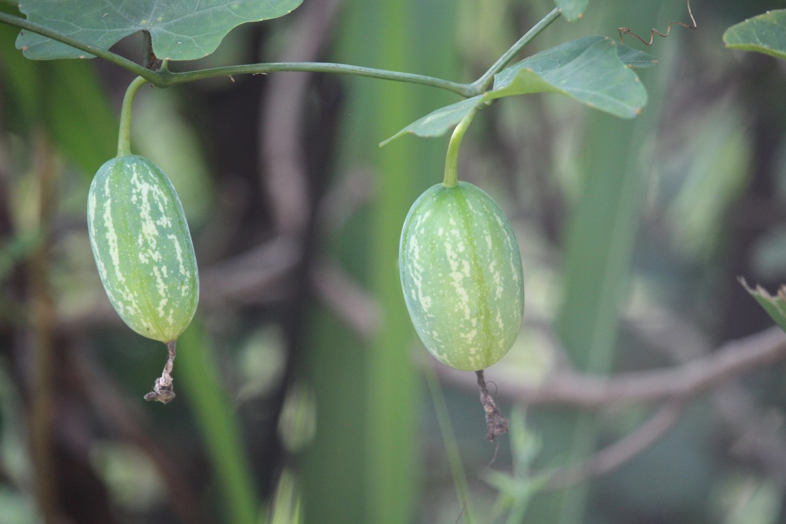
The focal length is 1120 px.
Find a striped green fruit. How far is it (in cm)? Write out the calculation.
Location: (142, 247)
Endpoints: (118, 156), (168, 340)
Size in pixels = √((168 − 118)² + (340 − 156)²) = 191 px
True size ≈ 4.8 cm
Depth = focal length × true size ÷ size in pixels = 1120 × 4.8 ÷ 191 = 28.1 cm
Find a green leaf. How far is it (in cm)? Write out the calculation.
Location: (563, 76)
Endpoints: (380, 145), (653, 59)
Size in pixels = √((653 − 380)² + (145 − 59)²) = 286 px
True size ≈ 6.7 cm
Depth = focal length × true size ÷ size in pixels = 1120 × 6.7 ÷ 286 = 26.2 cm
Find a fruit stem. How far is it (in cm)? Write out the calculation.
Location: (454, 150)
Endpoints: (445, 186), (473, 107)
Size in pixels = √((473 − 445)² + (186 − 107)²) = 84 px
True size ≈ 2.1 cm
Depth = focal length × true size ÷ size in pixels = 1120 × 2.1 ÷ 84 = 28.0 cm
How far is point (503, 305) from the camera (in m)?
0.29
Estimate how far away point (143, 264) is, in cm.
28.0
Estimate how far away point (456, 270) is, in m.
0.29
